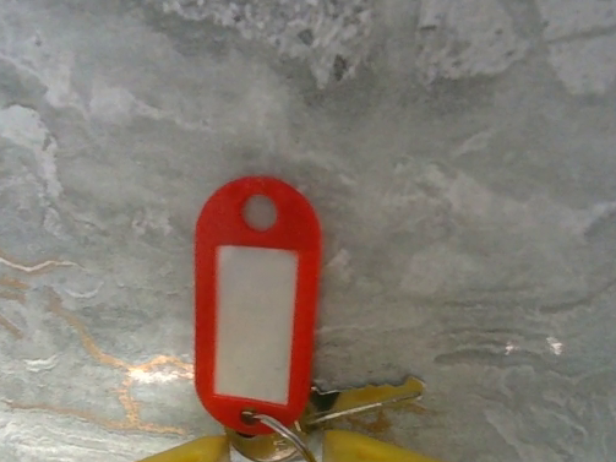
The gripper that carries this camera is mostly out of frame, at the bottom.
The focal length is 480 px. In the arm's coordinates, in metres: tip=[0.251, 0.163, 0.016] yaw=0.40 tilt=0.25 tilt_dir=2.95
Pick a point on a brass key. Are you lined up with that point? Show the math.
Brass key: at (371, 400)
Where the gripper would land: (277, 456)
Error right in the picture ≈ 0.017 m
Error up in the picture ≈ 0.012 m
Picture right, in the arm's axes = (cos(yaw), sin(yaw)) = (cos(0.40), sin(0.40)) = (0.921, 0.389)
Picture up, in the arm's axes = (-sin(yaw), cos(yaw)) = (-0.389, 0.921)
Move = error right × picture right + error up × picture up = 0.017 × (0.921, 0.389) + 0.012 × (-0.389, 0.921) = (0.011, 0.018) m
Goal = tip + move = (0.251, 0.163) + (0.011, 0.018) = (0.262, 0.181) m
Length of the move = √(0.011² + 0.018²) = 0.021 m
Lined up (within 0.02 m)? 0.021 ≥ 0.02, so no
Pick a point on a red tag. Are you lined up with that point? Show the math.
Red tag: at (255, 306)
Where the gripper would land: (277, 456)
Error right in the picture ≈ -0.004 m
Error up in the picture ≈ 0.030 m
Picture right, in the arm's axes = (cos(yaw), sin(yaw)) = (cos(0.40), sin(0.40)) = (0.921, 0.389)
Picture up, in the arm's axes = (-sin(yaw), cos(yaw)) = (-0.389, 0.921)
Move = error right × picture right + error up × picture up = -0.004 × (0.921, 0.389) + 0.030 × (-0.389, 0.921) = (-0.015, 0.026) m
Goal = tip + move = (0.251, 0.163) + (-0.015, 0.026) = (0.236, 0.189) m
Length of the move = √((-0.015)² + 0.026²) = 0.030 m
Lined up (within 0.02 m)? 0.030 ≥ 0.02, so no
